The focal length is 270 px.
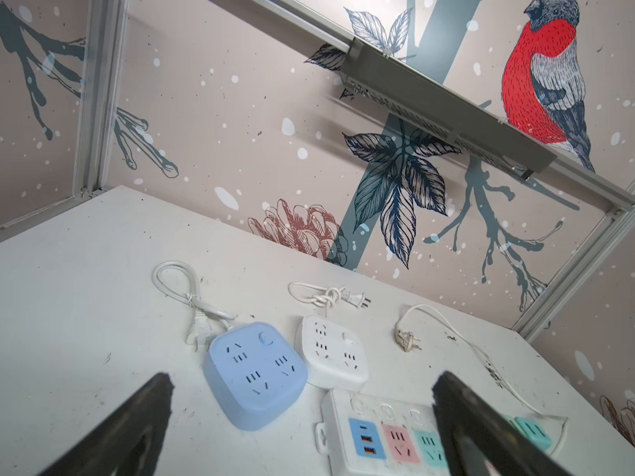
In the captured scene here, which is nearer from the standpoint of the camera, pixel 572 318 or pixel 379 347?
pixel 379 347

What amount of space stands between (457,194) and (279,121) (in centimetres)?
46.6

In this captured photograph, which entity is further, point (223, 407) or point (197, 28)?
point (197, 28)

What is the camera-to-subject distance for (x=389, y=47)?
1.780 ft

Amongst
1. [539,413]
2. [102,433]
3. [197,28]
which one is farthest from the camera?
[539,413]

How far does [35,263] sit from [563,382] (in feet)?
3.391

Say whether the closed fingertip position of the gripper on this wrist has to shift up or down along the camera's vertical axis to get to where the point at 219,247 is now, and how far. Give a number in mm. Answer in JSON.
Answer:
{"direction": "up", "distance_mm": 32}

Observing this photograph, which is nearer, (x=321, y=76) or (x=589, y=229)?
(x=321, y=76)

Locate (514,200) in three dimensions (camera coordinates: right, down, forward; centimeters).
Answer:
(49.6, -9.1, 71.1)

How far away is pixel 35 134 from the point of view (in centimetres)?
38.9

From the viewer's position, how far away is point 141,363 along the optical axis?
10.44 inches

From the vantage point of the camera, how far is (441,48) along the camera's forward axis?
558 millimetres

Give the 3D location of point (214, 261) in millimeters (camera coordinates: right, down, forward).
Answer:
(-183, 39, 465)

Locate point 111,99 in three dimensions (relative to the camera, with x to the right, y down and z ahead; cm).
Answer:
(-39.9, -25.1, 48.8)

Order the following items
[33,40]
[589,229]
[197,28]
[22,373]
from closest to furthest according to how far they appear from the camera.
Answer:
[22,373] → [33,40] → [197,28] → [589,229]

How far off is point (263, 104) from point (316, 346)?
45.1cm

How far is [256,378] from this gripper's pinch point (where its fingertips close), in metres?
0.211

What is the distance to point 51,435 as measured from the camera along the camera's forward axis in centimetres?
19.3

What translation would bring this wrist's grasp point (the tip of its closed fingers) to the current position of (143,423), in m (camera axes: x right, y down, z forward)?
(-0.044, 0.002, -0.018)

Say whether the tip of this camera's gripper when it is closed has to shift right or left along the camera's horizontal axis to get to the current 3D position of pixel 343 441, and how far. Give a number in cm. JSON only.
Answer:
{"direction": "right", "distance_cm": 3.1}

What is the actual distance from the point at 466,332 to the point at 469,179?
0.349 metres

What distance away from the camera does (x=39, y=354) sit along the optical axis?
9.05 inches

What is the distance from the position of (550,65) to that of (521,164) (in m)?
0.280

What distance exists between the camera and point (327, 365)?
1.110 ft

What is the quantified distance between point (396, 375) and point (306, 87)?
0.527 meters

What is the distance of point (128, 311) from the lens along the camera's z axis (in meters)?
0.307

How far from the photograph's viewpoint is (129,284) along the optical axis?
13.38 inches
